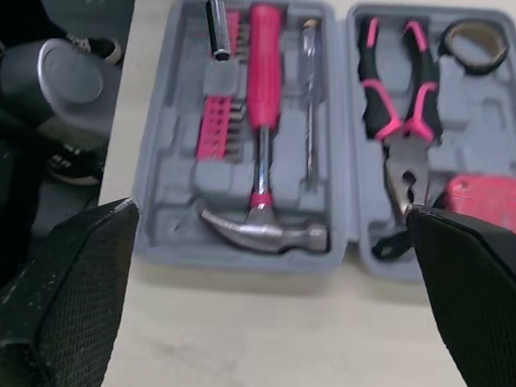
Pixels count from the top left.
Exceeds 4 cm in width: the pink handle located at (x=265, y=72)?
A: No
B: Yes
A: No
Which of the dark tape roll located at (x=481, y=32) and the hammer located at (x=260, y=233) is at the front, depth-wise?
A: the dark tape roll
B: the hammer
B: the hammer
